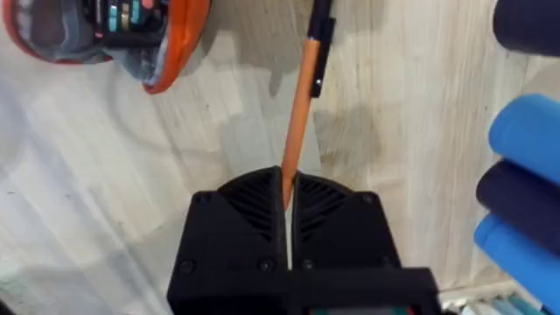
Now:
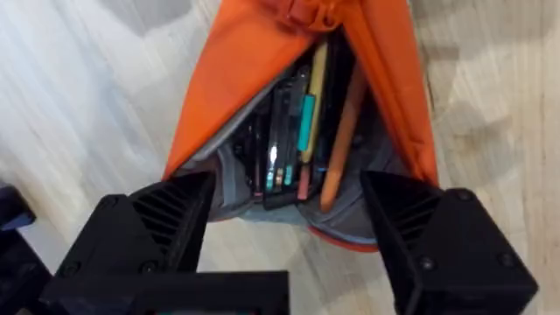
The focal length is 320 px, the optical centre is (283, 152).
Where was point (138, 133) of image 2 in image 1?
out of view
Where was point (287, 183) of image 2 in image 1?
[134, 21]
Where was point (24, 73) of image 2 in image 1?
out of view
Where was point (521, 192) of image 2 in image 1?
[355, 61]
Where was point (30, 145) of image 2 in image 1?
out of view
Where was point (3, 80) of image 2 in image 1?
out of view
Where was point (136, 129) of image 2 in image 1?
out of view
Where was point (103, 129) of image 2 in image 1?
out of view
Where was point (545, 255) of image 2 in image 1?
[371, 121]
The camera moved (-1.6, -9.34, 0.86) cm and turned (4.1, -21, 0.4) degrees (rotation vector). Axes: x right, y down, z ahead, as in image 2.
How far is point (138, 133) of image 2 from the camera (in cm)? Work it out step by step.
In image 1: out of view, so can't triangulate
Depth ≈ 28.2 cm
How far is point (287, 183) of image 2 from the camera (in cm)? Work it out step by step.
In image 1: (134, 21)
Lens distortion: small
With the camera's turn undone = (134, 21) rotated by (-4.1, 21, -0.4) degrees = (262, 58)
Disparity in y = 58 - 183 = -125 px
Pixels from centre = 58 - 152 = -94 px
Depth = (focal length · move down - pixels from centre · move ahead) / disparity = (320 · (-9.34) - (-94) · 0.86) / (-125) = (-2988.8 - (-80.84)) / (-125) = -2907.96 / (-125) = 23.3 cm
